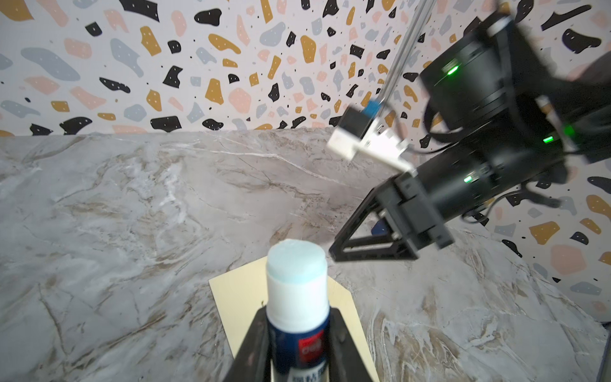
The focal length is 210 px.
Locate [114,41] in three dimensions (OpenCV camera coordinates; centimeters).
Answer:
(-32.1, -25.7, 36.8)

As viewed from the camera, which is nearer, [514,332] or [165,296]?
[165,296]

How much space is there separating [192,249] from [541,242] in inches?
29.37

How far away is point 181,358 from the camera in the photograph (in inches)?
8.80

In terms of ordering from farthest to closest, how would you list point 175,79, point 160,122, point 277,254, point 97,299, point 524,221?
1. point 524,221
2. point 160,122
3. point 175,79
4. point 97,299
5. point 277,254

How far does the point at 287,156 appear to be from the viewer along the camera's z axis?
523 mm

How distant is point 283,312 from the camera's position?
7.8cm

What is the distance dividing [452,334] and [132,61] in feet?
2.259

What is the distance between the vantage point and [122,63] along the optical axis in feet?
1.283

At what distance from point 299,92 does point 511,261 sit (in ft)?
2.067

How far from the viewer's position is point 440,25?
0.589 metres

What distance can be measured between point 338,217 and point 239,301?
229 mm

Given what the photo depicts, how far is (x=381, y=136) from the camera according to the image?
217mm

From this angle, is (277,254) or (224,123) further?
(224,123)

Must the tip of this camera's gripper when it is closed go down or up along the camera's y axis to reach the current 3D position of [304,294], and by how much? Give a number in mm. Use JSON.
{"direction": "up", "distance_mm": 20}

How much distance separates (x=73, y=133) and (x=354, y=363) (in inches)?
23.93

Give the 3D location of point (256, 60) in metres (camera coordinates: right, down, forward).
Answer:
(-0.105, -0.304, 0.493)

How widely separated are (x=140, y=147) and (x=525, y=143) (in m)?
0.555

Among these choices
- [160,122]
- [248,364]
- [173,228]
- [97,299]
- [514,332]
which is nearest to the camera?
[248,364]

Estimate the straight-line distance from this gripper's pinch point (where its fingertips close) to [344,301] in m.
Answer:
0.237

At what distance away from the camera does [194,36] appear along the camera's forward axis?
41.5 cm

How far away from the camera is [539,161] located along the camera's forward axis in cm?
16.8

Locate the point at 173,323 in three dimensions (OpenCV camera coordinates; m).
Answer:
(-0.144, 0.129, 0.241)

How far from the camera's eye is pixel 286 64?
0.532 meters

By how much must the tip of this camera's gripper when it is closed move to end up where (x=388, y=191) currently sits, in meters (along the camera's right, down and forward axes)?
(0.077, -0.059, 0.092)

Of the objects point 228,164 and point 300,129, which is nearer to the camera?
point 228,164

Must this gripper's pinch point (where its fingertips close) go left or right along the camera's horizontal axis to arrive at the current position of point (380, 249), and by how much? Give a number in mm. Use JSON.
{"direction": "right", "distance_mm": 75}
